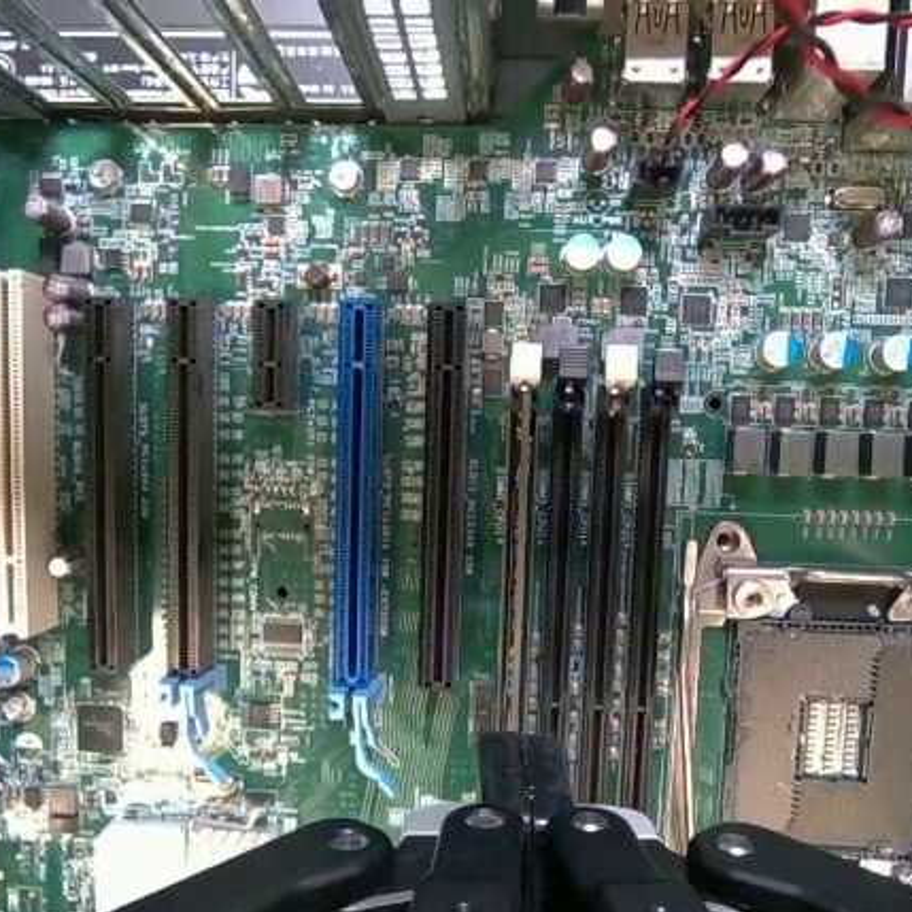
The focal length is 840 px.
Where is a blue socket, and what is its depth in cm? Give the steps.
Location: (358, 513)
Endpoints: (355, 689), (360, 298)
Size in the image = sqrt((360 - 355)**2 + (689 - 298)**2) = 391 px
Actual size ~ 9.0 cm
Depth = focal length * actual size / size in the image = 840 * 9.0 / 391 = 19.3 cm
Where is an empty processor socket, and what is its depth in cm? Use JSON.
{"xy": [847, 711], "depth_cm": 19.9}
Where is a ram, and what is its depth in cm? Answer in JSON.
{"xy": [519, 532], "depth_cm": 19.8}
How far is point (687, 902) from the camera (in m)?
0.087
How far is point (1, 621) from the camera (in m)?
0.195
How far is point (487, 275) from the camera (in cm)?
19.5
